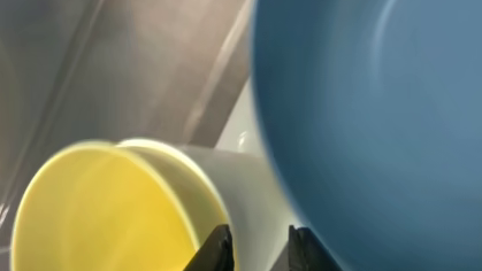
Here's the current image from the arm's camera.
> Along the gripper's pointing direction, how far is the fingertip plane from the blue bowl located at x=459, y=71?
0.090 metres
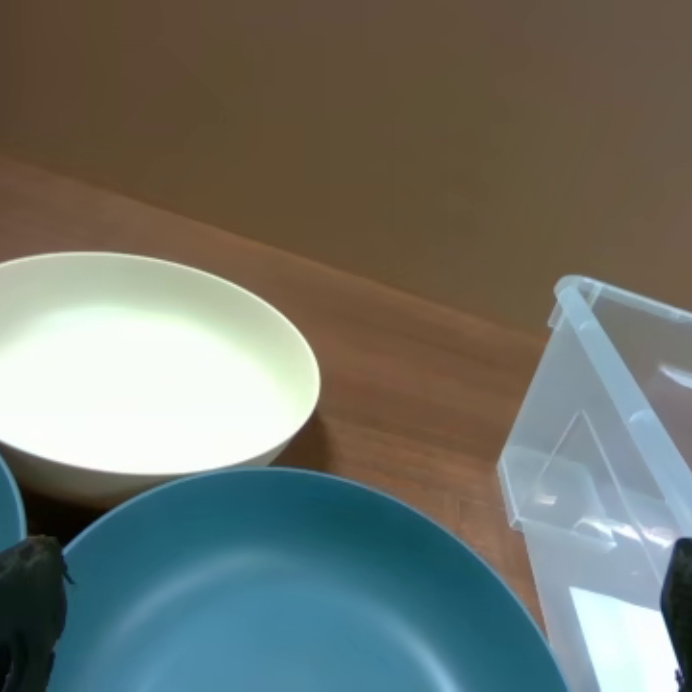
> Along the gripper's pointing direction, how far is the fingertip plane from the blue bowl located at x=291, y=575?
0.143 metres
